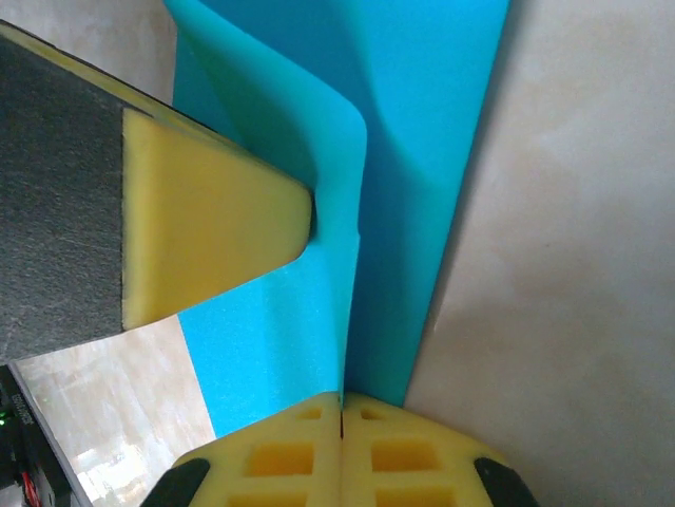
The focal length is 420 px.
the sheet at [422, 158] horizontal offset from tool tip ... right 0.014 metres
